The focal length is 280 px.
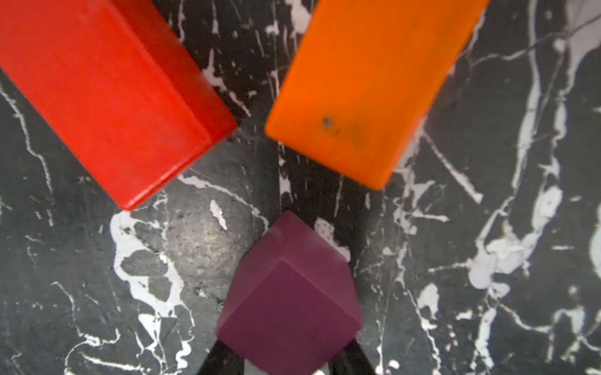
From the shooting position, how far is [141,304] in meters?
0.11

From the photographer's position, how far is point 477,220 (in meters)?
0.10

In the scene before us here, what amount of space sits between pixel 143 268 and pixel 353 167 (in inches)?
3.49

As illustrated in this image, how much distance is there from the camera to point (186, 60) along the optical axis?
76 mm

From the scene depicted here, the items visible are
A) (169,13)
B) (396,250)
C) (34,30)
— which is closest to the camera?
(34,30)

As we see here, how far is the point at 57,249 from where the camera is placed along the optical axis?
0.10 metres

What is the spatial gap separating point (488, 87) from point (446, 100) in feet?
0.04

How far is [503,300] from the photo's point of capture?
0.11 metres

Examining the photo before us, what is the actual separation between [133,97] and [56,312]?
10.4cm

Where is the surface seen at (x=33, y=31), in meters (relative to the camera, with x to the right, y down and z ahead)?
(-0.056, -0.030, 0.054)

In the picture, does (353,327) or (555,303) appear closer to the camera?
(353,327)

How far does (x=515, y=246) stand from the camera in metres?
0.10

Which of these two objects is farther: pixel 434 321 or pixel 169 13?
pixel 434 321

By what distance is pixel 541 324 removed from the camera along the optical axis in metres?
0.11

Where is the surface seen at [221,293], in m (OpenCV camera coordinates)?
(-0.030, 0.037, 0.108)

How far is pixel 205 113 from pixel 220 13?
1.38 inches

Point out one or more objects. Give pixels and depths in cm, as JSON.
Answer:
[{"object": "purple cube", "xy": [289, 307], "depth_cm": 7.2}]

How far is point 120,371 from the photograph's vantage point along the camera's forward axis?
0.12m
